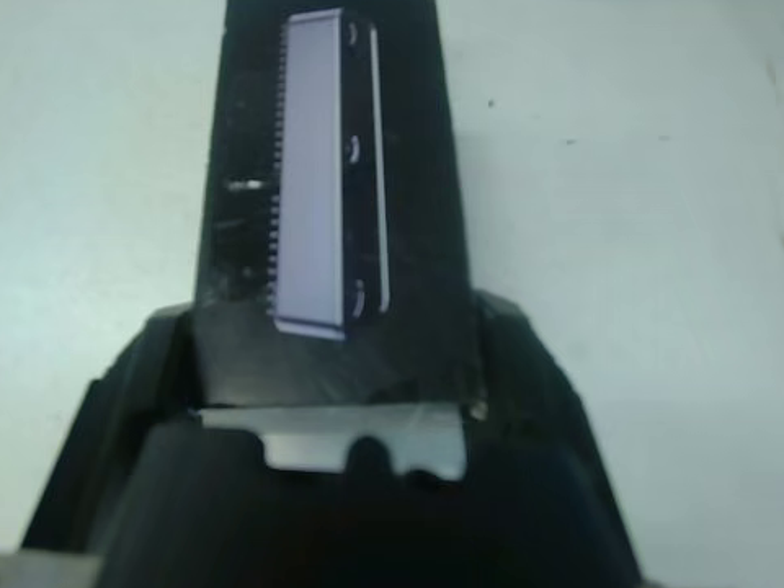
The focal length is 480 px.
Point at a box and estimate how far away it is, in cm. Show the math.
Pixel: (334, 299)
Edges: (207, 198), (458, 190)
Apparent size = √((458 − 207)² + (198 − 190)²) = 251 px
Actual size ≈ 5.5 cm
Depth = focal length × actual size ÷ apparent size = 480 × 5.5 ÷ 251 = 10.5 cm
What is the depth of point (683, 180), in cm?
17.8
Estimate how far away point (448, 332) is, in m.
0.094
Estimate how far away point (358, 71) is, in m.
0.113
